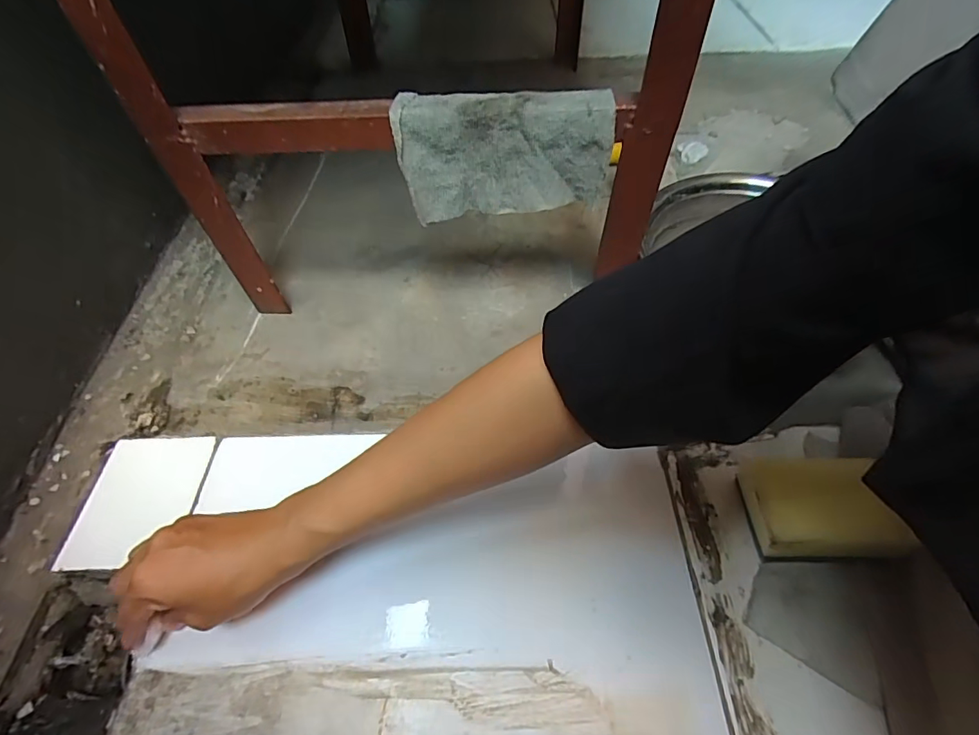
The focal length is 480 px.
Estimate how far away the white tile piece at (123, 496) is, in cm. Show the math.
Opposite edges: (52, 570), (215, 438)
Actual size ≈ 18.1 cm
Size in pixels = √((215 - 52)² + (570 - 438)²) = 210 px
Depth = focal length · actual size / size in pixels = 480 · 18.1 / 210 = 41.4 cm
